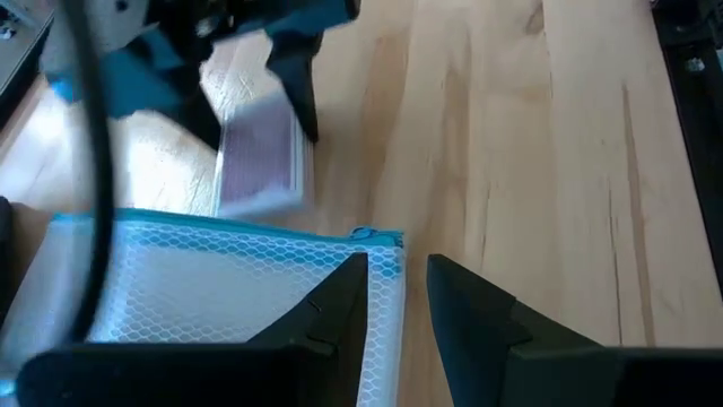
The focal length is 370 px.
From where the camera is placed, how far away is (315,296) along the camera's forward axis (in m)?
0.075

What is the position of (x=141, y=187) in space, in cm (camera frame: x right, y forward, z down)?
(-19.5, 31.8, -1.7)

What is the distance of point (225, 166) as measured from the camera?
0.816 ft

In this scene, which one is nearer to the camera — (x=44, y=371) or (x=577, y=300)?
(x=44, y=371)

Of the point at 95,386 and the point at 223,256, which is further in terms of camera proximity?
the point at 223,256

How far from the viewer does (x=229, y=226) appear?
207 millimetres

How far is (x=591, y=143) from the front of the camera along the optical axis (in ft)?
0.606

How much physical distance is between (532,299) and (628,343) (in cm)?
3.8

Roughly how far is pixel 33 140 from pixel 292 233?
45.2 centimetres

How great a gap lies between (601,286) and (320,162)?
0.175m

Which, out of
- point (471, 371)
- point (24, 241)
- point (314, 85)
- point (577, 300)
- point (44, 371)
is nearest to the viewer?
point (44, 371)

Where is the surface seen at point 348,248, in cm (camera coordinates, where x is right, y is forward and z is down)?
(-0.8, 18.9, 2.2)

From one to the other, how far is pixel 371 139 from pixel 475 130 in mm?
66

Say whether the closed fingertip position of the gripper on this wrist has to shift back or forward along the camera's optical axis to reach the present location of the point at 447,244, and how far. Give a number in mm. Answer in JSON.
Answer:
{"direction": "forward", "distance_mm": 81}

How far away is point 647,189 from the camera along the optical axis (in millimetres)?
166

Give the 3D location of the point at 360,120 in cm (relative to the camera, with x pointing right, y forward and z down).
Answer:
(-0.2, 25.2, -5.9)

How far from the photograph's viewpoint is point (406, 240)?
0.201 meters

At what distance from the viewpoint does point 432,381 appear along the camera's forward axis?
0.547ft

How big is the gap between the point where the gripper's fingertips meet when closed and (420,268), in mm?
85

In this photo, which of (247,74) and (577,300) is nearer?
(577,300)

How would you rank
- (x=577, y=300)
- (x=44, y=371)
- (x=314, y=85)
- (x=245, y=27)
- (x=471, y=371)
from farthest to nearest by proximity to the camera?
(x=314, y=85)
(x=245, y=27)
(x=577, y=300)
(x=471, y=371)
(x=44, y=371)

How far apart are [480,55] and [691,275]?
0.164m

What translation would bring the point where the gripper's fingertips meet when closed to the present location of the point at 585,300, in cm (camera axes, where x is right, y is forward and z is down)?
(8.6, 4.8, 2.2)

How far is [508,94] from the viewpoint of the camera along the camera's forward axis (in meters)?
0.215

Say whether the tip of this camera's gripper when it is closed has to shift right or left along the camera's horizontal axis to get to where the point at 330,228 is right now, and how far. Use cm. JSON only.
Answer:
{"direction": "left", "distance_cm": 3.0}

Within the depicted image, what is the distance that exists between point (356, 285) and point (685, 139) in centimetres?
18.2

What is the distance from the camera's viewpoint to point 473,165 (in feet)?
0.671
